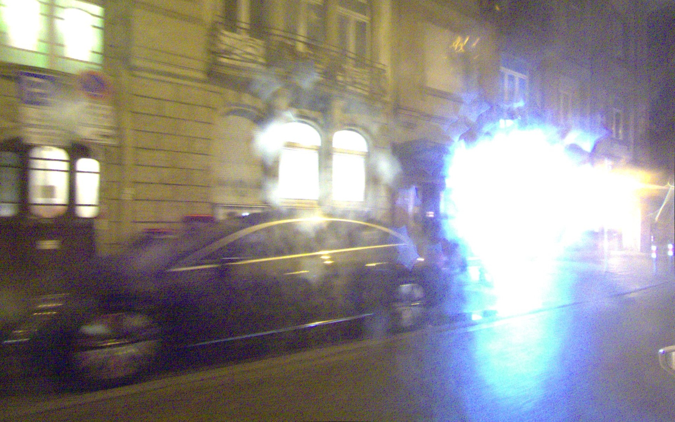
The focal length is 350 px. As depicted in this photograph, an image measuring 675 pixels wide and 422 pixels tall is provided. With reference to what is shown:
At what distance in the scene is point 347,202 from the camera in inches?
360

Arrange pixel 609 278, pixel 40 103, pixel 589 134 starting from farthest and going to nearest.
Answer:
pixel 589 134 → pixel 609 278 → pixel 40 103

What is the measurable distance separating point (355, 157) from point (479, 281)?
170 inches

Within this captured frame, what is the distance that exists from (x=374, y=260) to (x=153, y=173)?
4800 mm

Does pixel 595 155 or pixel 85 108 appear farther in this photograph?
pixel 595 155

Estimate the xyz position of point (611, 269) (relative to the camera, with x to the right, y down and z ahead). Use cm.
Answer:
(777, 154, 992)

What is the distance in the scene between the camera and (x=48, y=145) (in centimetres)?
453

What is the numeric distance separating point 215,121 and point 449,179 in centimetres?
672

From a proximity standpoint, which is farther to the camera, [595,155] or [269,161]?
[595,155]

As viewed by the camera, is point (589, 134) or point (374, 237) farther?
point (589, 134)

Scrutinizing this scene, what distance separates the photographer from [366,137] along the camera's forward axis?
9.27 m

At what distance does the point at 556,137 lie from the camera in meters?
13.6

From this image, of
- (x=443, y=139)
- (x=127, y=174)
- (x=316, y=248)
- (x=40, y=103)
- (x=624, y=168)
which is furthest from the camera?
(x=624, y=168)

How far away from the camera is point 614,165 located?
52.0ft

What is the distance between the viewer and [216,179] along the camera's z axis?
7.41 m

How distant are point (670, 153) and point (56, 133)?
4511 centimetres

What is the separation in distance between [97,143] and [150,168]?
1.78 meters

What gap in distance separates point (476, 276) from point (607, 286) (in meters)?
2.64

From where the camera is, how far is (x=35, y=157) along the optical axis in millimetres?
4467

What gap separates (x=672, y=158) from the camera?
32.7 m

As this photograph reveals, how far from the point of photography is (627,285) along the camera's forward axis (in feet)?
25.2

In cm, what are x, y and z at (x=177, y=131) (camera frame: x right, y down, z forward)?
(-320, -154, 679)

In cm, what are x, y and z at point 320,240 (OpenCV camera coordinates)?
(-22, 30, 403)
